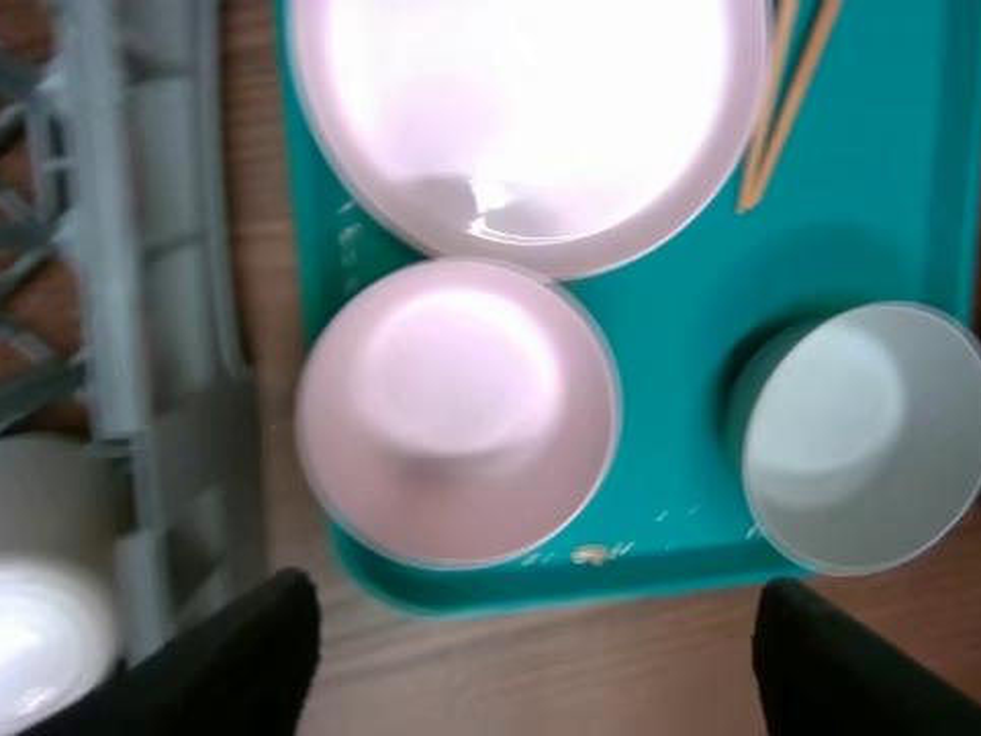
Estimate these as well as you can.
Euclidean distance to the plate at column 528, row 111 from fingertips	23.0 cm.
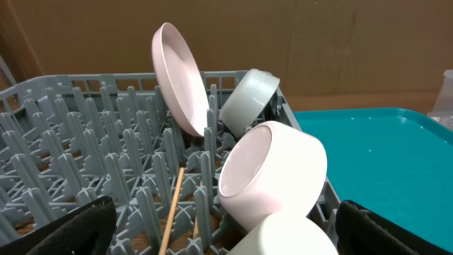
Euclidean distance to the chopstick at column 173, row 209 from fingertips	19.4 cm.
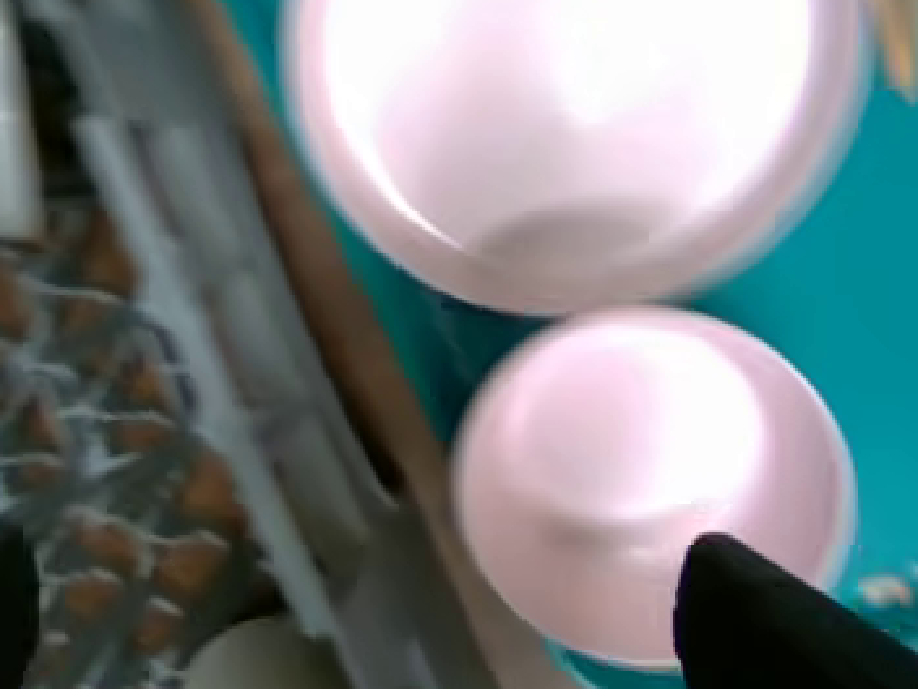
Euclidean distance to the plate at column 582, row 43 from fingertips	24.4 cm.
